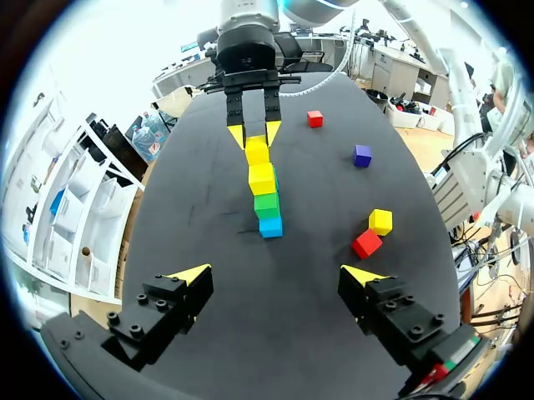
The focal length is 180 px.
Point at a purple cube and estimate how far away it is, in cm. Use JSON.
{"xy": [362, 152], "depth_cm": 29.3}
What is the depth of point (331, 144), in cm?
35.3
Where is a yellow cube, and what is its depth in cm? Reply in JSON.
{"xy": [262, 182], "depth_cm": 21.8}
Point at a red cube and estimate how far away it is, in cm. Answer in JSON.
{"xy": [368, 242], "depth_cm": 21.4}
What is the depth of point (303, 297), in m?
0.219
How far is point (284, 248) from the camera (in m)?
0.260
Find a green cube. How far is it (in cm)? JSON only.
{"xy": [265, 203], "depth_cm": 23.1}
